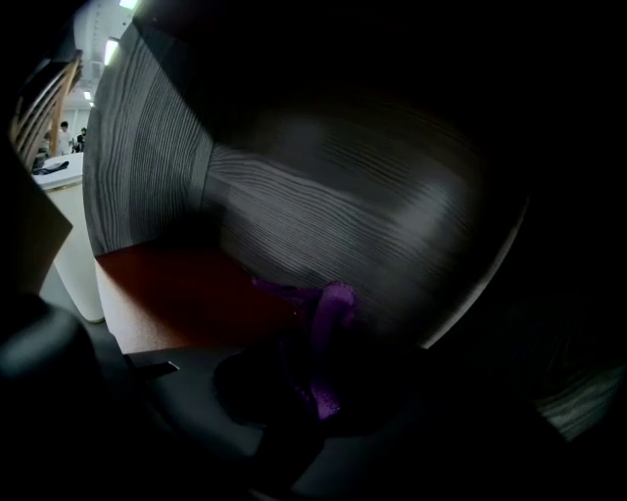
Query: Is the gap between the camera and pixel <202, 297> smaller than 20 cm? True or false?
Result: True.
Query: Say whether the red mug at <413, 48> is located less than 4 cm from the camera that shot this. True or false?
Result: No red mug visible.
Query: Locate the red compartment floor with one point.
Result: <185, 293>
